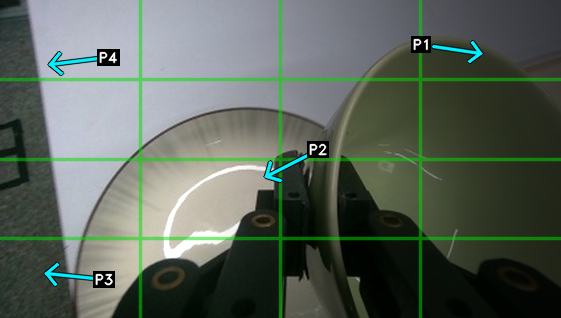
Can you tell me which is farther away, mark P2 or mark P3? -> mark P3
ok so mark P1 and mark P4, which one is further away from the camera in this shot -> mark P4
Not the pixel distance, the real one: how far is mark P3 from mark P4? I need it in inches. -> 24.3
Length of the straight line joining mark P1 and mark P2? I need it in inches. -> 5.4
